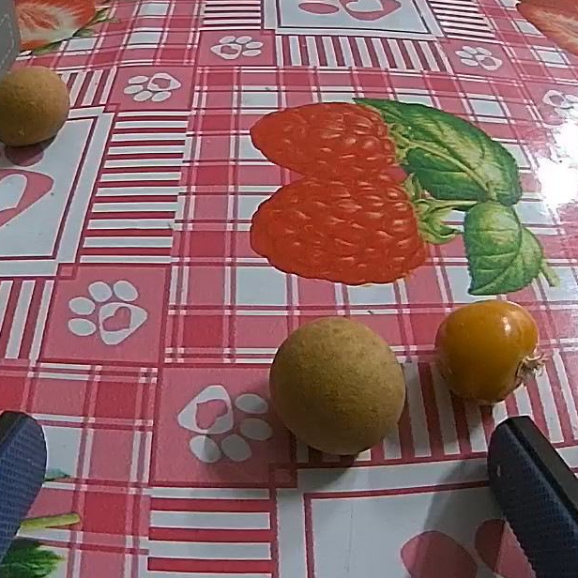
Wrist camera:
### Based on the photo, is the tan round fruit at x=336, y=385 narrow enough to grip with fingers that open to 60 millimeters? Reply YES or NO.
YES

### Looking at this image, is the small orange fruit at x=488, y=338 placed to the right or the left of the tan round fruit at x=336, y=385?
right

